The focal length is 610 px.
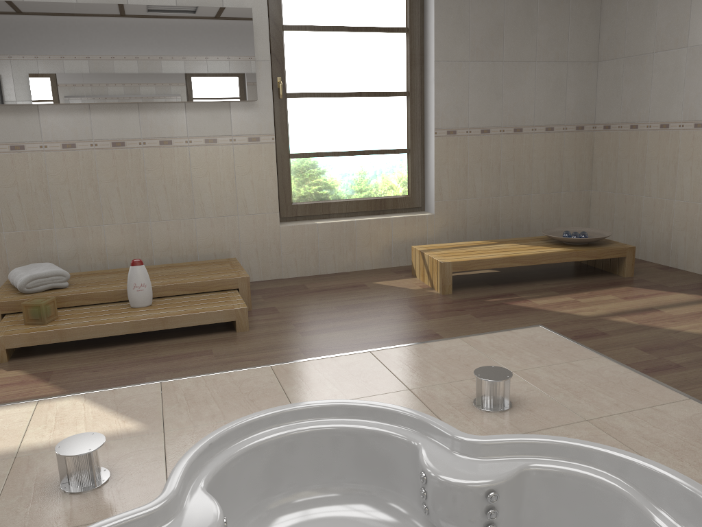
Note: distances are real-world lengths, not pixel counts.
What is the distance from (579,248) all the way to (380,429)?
8.40ft

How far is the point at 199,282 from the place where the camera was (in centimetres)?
367

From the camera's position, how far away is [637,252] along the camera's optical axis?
4.88 m

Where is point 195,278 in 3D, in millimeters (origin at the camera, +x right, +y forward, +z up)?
(-962, 3749, -91)

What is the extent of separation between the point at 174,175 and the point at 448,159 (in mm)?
2107

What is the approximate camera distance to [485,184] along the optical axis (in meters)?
4.98

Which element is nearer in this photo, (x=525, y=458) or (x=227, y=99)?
(x=525, y=458)

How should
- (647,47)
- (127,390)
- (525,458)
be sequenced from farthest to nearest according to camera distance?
(647,47), (127,390), (525,458)

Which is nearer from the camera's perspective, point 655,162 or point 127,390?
point 127,390

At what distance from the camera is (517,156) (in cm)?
503

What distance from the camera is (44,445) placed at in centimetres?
220

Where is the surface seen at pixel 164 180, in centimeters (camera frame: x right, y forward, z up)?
(-128, 420, 57)

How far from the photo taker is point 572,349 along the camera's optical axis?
2975 millimetres

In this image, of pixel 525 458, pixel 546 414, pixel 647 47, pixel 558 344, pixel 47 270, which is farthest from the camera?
pixel 647 47

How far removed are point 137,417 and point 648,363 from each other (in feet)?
7.34

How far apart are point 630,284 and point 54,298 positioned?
359 cm

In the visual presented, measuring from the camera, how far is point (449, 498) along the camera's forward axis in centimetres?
201

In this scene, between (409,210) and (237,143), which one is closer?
(237,143)

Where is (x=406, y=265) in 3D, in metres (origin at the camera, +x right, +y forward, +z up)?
(0.45, 4.91, -0.01)

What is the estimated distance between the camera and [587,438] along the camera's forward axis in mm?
2131

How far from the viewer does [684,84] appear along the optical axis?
4307mm

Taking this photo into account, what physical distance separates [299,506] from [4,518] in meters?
1.03

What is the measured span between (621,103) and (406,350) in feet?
10.4
